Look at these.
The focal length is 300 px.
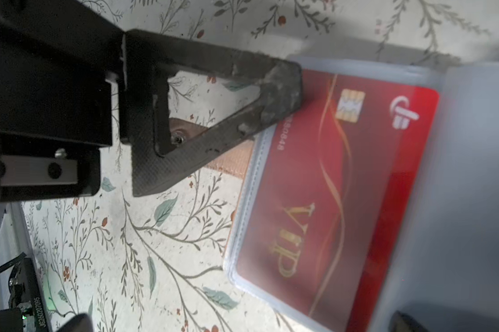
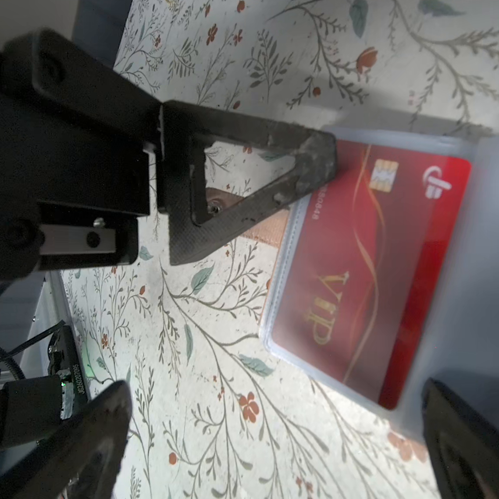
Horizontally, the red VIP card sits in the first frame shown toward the right.
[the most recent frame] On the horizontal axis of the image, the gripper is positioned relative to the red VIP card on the left.
